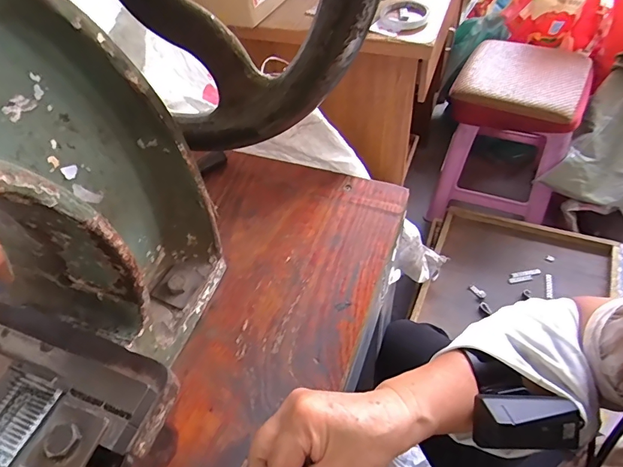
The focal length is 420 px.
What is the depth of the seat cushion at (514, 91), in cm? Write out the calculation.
Opposite edges: (455, 80), (588, 99)
Physical size ≈ 36.4 cm
Apparent size = √((588 - 455)² + (99 - 80)²) = 134 px
Depth = focal length × physical size / apparent size = 420 × 36.4 / 134 = 114.1 cm
